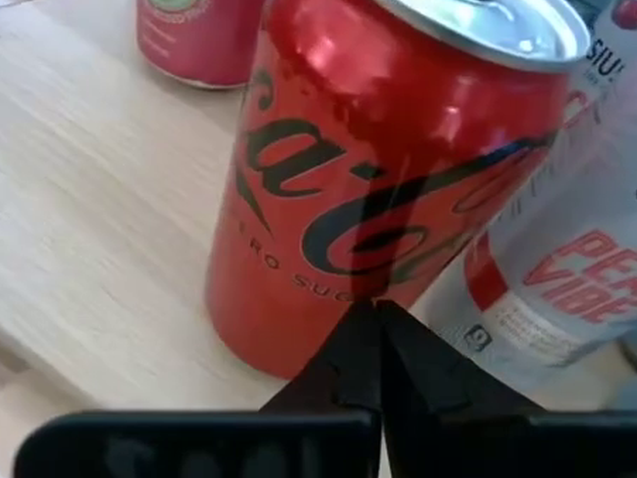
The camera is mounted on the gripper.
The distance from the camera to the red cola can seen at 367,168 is 3 in.
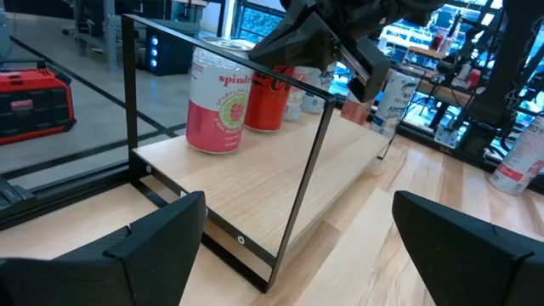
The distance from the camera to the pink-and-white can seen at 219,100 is 11 in.
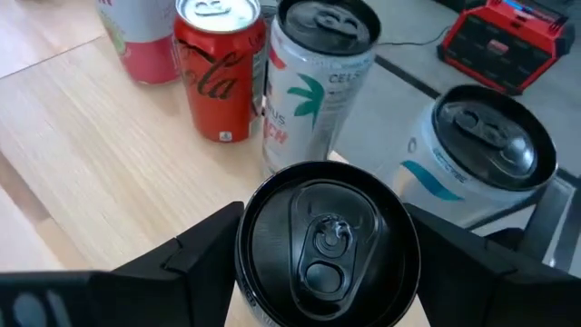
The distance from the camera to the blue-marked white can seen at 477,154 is 5 in.
